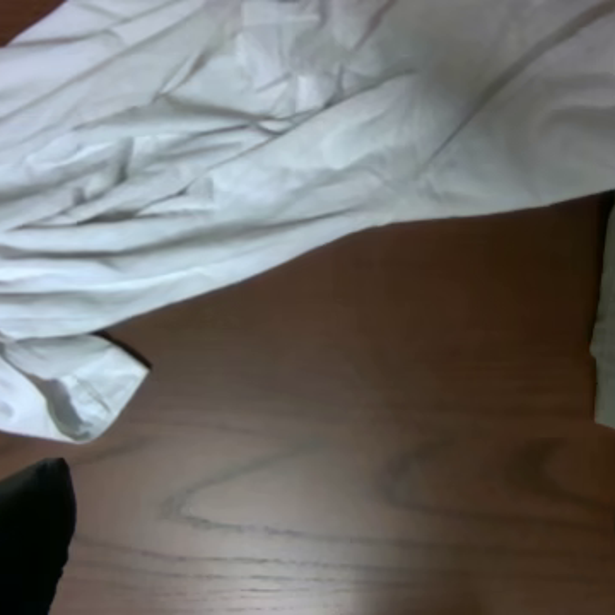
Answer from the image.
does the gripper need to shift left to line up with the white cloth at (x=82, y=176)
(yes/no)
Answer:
Yes.
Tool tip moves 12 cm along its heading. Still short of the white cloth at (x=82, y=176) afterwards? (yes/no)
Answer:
Yes.
